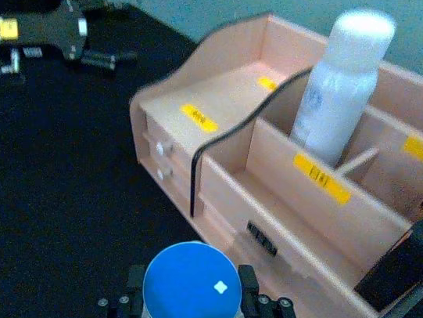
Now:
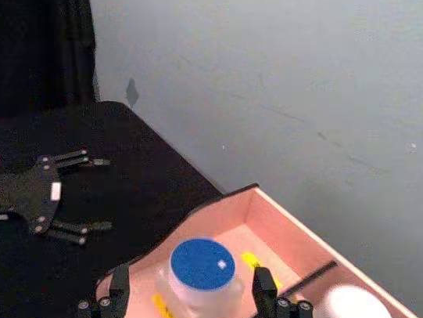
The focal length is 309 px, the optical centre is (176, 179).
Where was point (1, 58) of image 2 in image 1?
out of view
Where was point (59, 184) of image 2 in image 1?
[84, 22]
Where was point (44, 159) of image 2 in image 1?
[68, 2]
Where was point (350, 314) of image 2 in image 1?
[357, 22]
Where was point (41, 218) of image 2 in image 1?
[73, 48]
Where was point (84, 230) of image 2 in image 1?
[113, 58]
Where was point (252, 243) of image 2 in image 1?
[267, 74]
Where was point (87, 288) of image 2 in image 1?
[118, 137]
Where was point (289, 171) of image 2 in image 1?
[300, 18]
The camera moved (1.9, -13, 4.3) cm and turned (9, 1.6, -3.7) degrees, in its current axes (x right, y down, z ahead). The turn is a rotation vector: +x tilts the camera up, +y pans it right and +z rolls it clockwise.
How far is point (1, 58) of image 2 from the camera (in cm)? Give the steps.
Same point in image 1: out of view, so can't triangulate
Depth ≈ 77.1 cm
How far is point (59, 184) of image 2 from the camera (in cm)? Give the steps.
Same point in image 1: (84, 22)
Lens distortion: small
Without the rotation = (84, 22) rotated by (-9, -1.6, 3.7) degrees = (89, 73)
Shift in y = 73 − 184 = -111 px
Pixels from centre = 73 − 179 = -106 px
Depth = (focal length × move down − pixels from centre × move ahead) ÷ shift = (309 × (-13) − (-106) × 4.3) ÷ (-111) = (-4017 − (-455.8)) ÷ (-111) = -3561.2 ÷ (-111) = 32.1 cm
